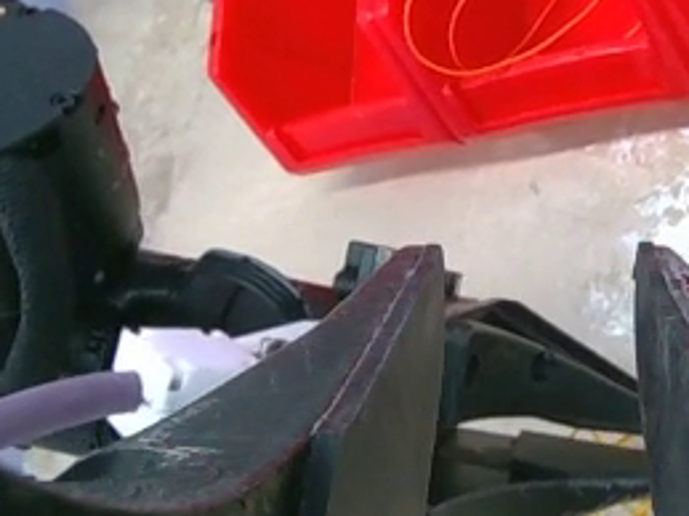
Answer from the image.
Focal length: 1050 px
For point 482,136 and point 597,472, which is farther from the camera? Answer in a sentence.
Point 482,136 is the farther one.
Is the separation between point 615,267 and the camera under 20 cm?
no
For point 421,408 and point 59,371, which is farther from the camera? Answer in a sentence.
My answer is point 59,371.
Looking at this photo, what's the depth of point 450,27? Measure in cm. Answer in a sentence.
Its depth is about 40.2 cm.
